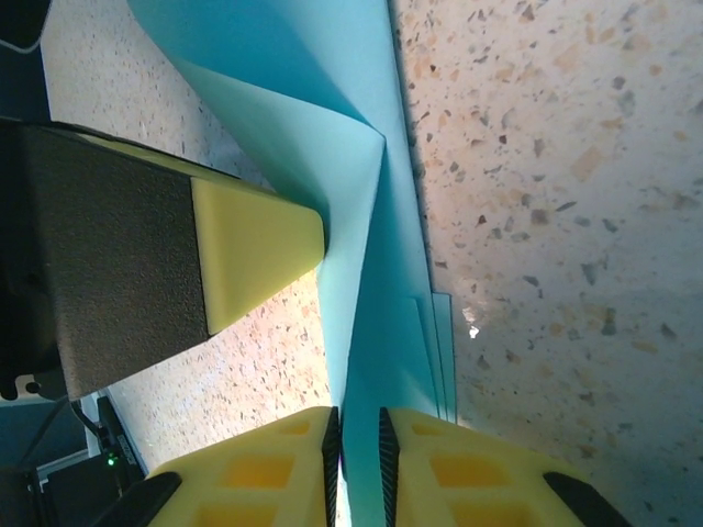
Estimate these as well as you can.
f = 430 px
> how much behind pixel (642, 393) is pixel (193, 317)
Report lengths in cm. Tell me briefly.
by 2.6 cm
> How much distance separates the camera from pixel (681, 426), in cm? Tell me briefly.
Estimated at 6.5 cm.
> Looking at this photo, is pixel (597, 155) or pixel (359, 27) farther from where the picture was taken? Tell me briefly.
That's pixel (359, 27).
